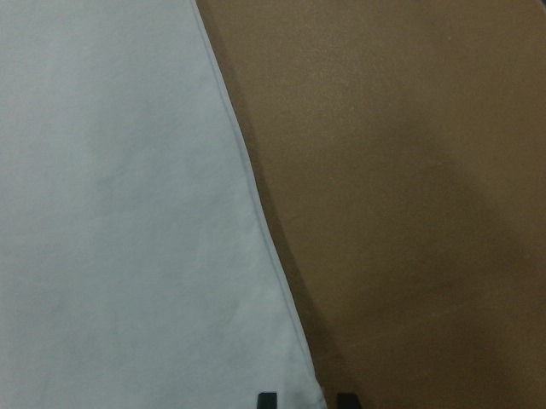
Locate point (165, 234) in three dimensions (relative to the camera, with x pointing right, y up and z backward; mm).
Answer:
(-54, -16, -198)

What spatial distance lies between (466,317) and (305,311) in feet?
0.219

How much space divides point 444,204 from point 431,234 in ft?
0.052

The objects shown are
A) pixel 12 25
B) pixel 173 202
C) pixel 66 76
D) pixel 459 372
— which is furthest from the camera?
pixel 12 25

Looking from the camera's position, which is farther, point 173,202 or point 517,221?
point 173,202

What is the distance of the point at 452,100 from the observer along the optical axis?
19.4 cm

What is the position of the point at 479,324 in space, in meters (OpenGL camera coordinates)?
(0.085, -0.050, -0.162)

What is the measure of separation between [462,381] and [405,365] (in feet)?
0.073

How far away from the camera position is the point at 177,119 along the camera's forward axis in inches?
8.57

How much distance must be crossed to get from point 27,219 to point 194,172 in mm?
96

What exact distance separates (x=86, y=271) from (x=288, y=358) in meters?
0.110

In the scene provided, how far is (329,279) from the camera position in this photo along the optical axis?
178mm

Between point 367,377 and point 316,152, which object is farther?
point 316,152

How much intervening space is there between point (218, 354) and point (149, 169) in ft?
0.334

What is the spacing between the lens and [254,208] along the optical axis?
7.64 inches

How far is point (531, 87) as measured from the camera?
0.189 meters

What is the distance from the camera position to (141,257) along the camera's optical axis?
0.196m

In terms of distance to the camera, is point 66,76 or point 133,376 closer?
point 133,376

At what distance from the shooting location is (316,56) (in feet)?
0.707

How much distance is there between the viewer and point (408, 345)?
6.46 inches

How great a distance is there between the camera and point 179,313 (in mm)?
184

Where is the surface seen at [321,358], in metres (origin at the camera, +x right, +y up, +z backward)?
(0.020, -0.066, -0.168)

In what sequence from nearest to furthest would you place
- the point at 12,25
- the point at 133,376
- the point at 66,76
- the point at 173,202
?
1. the point at 133,376
2. the point at 173,202
3. the point at 66,76
4. the point at 12,25
